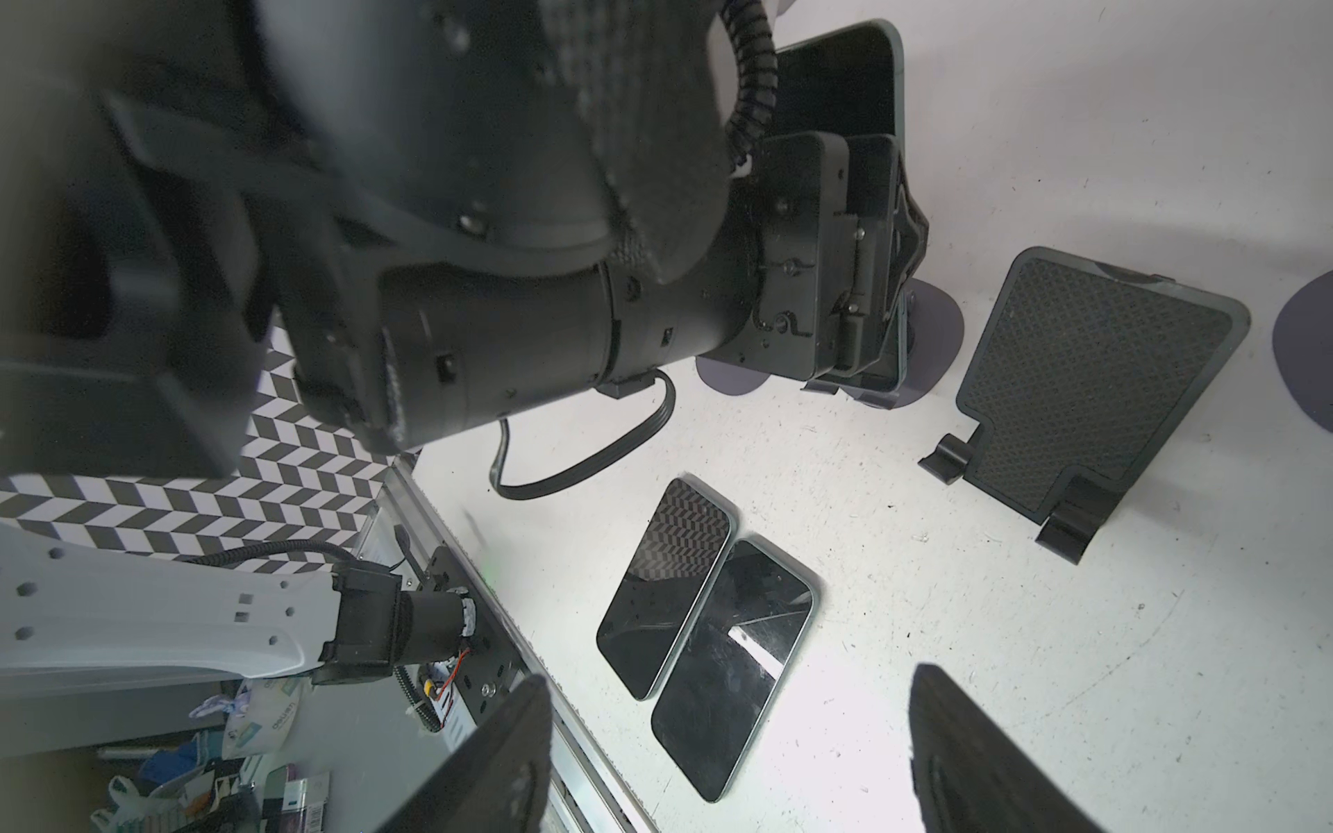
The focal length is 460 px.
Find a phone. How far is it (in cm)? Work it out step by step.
Position in the image: (757, 611)
Edge pixels: (680, 768), (780, 563)
Size in pixels = sqrt((780 - 680)^2 + (768 - 563)^2) = 228 px
Real size ≈ 14.4 cm
Depth = focal length * real size / size in pixels = 460 * 14.4 / 228 = 29.1 cm
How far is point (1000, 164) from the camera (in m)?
0.296
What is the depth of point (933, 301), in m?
0.297
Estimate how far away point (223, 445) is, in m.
0.085
